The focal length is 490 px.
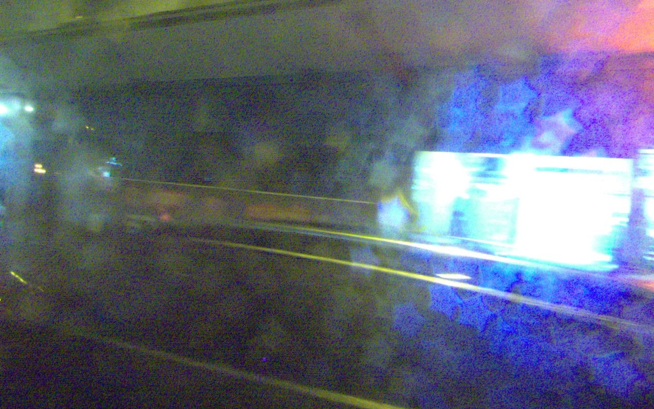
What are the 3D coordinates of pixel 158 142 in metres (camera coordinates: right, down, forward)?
(-4.20, -1.48, 11.96)

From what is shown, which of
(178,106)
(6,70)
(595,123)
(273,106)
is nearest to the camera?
(595,123)

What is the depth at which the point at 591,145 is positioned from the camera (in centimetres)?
602

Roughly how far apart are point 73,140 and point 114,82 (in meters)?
1.71

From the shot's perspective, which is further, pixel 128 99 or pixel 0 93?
pixel 0 93

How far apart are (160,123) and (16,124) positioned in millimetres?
4519

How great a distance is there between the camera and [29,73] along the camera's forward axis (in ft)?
31.1

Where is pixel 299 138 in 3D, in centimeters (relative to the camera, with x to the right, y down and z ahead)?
(-43, -96, 762)

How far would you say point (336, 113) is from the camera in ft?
24.4

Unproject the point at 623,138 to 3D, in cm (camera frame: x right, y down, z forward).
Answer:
(323, -69, 588)

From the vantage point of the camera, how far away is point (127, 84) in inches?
366

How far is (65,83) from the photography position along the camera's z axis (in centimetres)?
995

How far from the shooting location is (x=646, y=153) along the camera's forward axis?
5.91 meters

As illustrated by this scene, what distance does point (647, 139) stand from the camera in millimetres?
5869

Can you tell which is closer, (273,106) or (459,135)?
(459,135)

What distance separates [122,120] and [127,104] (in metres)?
0.31

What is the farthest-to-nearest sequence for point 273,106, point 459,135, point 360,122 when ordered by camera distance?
1. point 273,106
2. point 360,122
3. point 459,135

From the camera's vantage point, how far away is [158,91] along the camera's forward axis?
9051 mm

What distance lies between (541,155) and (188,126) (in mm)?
5583

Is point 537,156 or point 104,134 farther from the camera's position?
point 104,134

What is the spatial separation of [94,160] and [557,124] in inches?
334

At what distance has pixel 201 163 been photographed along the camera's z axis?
1320 cm

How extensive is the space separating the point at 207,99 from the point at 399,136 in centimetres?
357
